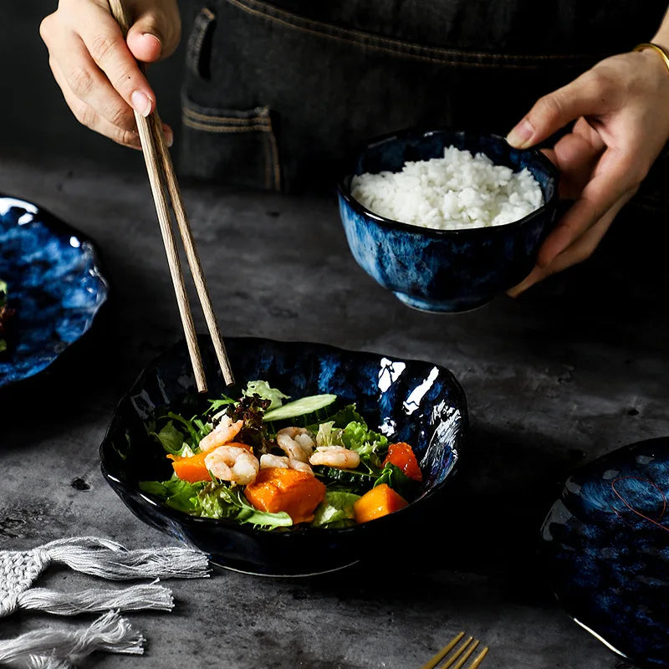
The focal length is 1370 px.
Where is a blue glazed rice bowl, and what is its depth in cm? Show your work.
Location: (443, 250)
Opposite edges: (343, 222), (547, 233)
Size in pixels = √((547 - 343)² + (233 - 222)²) = 204 px
Actual size ≈ 12.5 cm
Distance from the camera = focal length × actual size / size in pixels = 1370 × 12.5 / 204 = 83.9 cm
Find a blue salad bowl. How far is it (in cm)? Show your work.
Location: (298, 375)
Opposite edges: (102, 460), (463, 435)
Size in pixels = √((463 - 102)² + (460 - 435)²) = 362 px
Actual size ≈ 20.4 cm
Distance from the camera = focal length × actual size / size in pixels = 1370 × 20.4 / 362 = 77.2 cm
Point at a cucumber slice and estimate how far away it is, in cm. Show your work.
Location: (300, 407)
Opposite edges: (264, 417), (336, 396)
Size in pixels = √((336 - 264)² + (417 - 396)²) = 75 px
Actual size ≈ 4.3 cm
Distance from the camera = focal length × actual size / size in pixels = 1370 × 4.3 / 75 = 78.5 cm
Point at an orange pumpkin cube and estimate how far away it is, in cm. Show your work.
Location: (286, 492)
Opposite edges: (246, 487), (324, 498)
Size in pixels = √((324 - 246)² + (498 - 487)²) = 79 px
Actual size ≈ 4.1 cm
Distance from the camera = focal length × actual size / size in pixels = 1370 × 4.1 / 79 = 71.1 cm
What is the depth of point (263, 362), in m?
0.818
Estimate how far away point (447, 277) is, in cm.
82.7
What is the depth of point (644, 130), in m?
0.875
